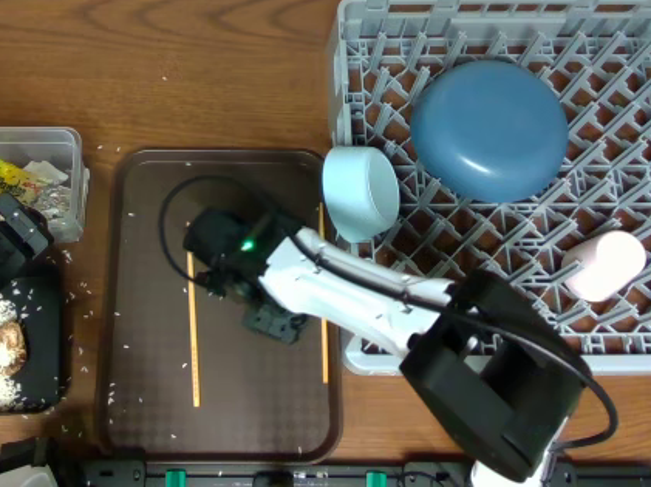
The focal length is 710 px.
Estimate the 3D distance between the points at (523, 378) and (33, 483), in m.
0.44
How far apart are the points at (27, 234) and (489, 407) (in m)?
0.43
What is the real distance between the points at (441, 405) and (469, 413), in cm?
1.9
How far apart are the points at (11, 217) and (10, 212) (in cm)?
0.8
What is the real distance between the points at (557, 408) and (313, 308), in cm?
19.8
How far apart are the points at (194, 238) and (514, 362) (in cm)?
34.9
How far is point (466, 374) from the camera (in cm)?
45.8
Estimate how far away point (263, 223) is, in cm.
65.6
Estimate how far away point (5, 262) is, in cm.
64.9
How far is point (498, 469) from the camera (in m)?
0.49
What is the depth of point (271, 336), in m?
0.80
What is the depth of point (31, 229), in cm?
66.1
